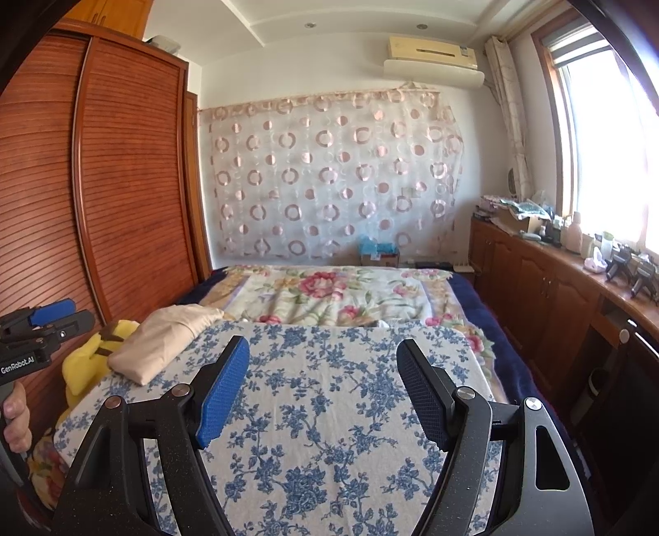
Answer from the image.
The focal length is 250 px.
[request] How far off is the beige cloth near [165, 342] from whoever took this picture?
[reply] 40.3 centimetres.
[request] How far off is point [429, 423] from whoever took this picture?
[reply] 7.2 centimetres.
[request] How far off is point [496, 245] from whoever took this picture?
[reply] 154.5 centimetres.
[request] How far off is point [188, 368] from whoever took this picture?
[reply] 39.3 centimetres.
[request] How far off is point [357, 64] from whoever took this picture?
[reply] 160.7 centimetres.
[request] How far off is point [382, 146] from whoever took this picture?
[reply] 184.7 centimetres.
